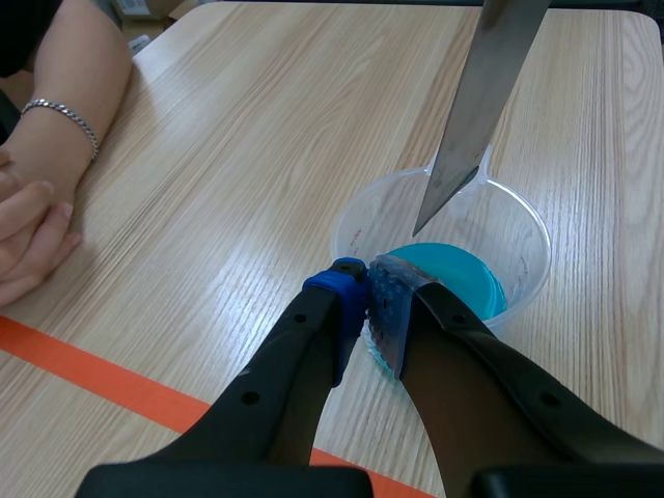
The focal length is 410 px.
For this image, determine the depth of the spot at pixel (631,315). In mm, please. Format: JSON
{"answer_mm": 235}

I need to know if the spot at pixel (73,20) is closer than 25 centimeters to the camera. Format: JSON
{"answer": false}

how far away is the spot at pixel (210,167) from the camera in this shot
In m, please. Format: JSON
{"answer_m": 0.367}

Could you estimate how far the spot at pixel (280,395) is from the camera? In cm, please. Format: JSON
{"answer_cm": 6.6}

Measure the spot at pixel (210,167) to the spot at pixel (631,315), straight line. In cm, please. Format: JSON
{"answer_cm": 33.5}

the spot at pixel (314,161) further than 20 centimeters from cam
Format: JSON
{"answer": true}

